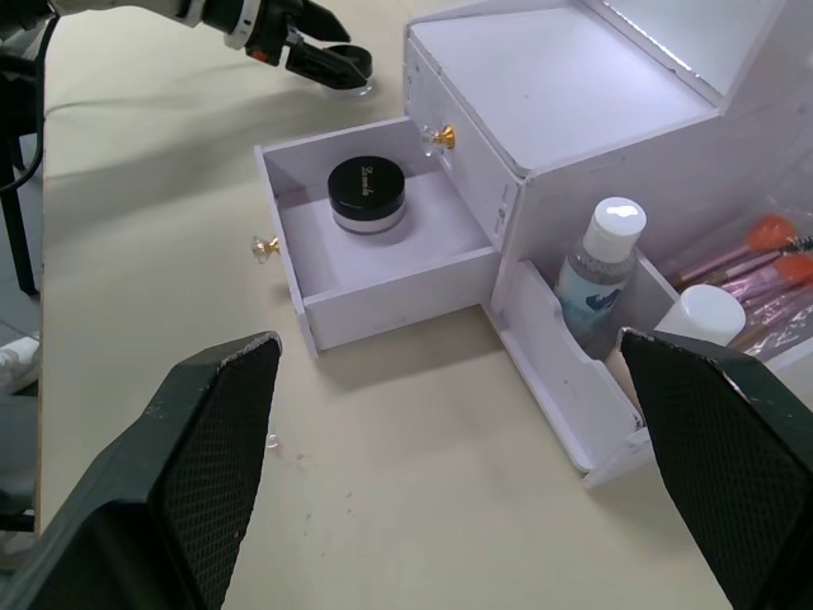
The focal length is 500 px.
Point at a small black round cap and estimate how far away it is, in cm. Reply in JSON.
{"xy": [365, 184], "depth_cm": 33.4}
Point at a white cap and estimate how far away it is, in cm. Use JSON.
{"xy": [616, 228], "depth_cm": 21.8}
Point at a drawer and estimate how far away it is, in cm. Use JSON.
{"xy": [360, 286], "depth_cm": 26.5}
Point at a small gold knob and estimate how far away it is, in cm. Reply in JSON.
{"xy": [263, 248], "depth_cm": 31.6}
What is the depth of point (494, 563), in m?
0.243
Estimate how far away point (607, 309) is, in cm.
25.3
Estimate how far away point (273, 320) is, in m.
0.321
